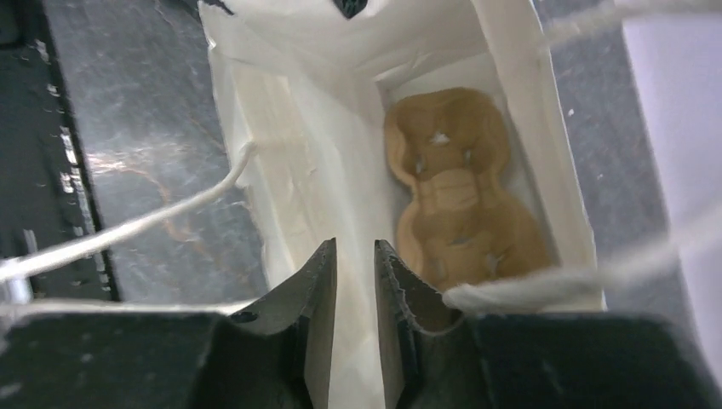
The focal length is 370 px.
left or right for the brown pulp cup carrier
A. right
B. left
-> A. right
Along the tool's pointing axis, how far past the tip is the brown pulp cup carrier?
A. 9.8 cm
B. 19.0 cm
C. 36.9 cm
D. 5.1 cm
-> A. 9.8 cm
